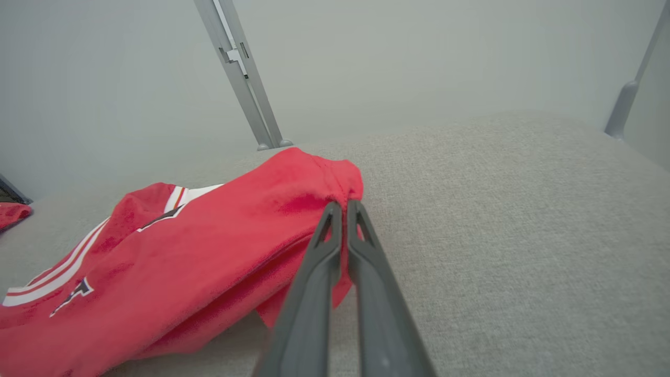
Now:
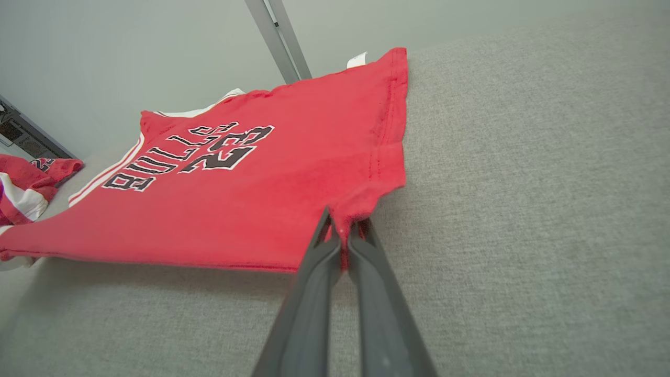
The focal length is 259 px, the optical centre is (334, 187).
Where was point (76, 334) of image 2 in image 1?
out of view
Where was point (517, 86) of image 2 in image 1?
[445, 182]
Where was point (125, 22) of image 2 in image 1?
[99, 69]
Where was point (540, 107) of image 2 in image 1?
[461, 204]
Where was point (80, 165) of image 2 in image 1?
[28, 212]
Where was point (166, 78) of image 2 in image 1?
[134, 124]
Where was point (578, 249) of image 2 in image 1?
[479, 343]
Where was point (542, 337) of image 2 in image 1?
out of view
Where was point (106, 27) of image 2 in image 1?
[79, 71]
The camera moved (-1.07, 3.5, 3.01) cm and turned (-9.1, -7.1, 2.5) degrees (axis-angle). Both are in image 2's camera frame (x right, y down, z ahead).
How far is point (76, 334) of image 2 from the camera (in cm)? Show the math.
Same point in image 1: out of view, so can't triangulate
Estimated depth ≈ 19.9 cm
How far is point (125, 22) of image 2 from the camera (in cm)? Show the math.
Same point in image 1: (99, 69)
Lens distortion: too large to triangulate
Estimated depth ≈ 63.4 cm
